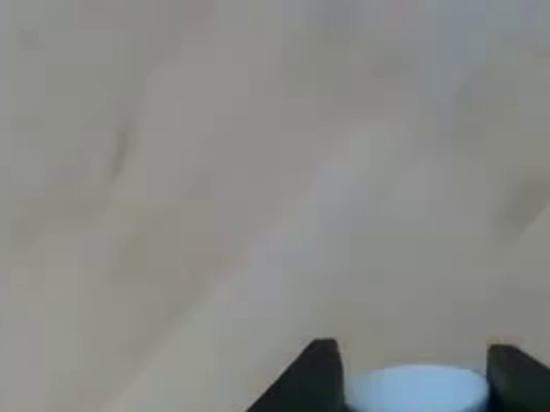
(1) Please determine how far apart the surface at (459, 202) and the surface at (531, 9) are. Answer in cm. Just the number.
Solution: 5.2
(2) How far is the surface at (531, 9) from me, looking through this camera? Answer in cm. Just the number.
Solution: 16.8
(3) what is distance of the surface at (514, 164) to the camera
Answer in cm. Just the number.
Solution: 16.3
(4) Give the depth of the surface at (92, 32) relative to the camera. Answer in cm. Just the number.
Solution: 18.6
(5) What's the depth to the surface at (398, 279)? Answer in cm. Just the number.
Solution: 16.4
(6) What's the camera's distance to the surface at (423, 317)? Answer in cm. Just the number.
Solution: 16.2
